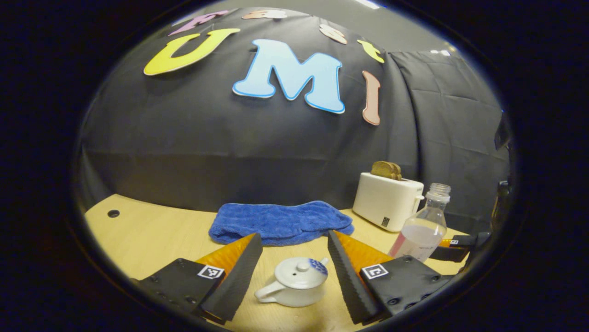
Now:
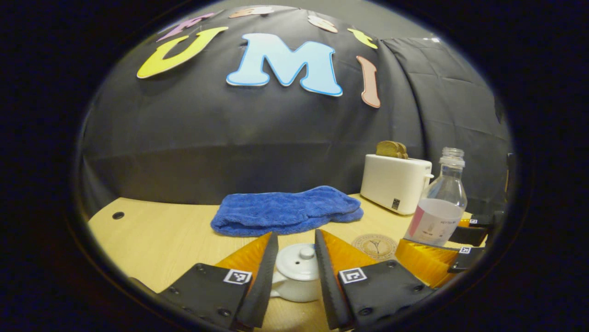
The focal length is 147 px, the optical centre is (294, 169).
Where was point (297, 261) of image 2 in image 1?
[294, 272]
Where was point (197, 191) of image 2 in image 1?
[194, 197]
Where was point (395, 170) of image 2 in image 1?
[387, 190]
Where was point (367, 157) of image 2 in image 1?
[362, 175]
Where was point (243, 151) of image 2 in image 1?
[243, 163]
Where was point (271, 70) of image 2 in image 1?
[278, 82]
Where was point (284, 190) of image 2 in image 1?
[279, 202]
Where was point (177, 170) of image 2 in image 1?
[176, 175]
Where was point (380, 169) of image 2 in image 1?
[373, 188]
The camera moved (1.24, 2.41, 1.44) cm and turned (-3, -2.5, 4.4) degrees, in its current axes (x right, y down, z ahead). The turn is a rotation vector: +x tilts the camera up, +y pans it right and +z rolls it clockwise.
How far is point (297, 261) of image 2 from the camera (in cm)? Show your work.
Match in image 1: (294, 272)
Lens distortion: too large to triangulate
Depth ≈ 11.4 cm
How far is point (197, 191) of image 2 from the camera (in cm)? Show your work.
Match in image 1: (194, 197)
Lens distortion: too large to triangulate
Depth ≈ 36.0 cm
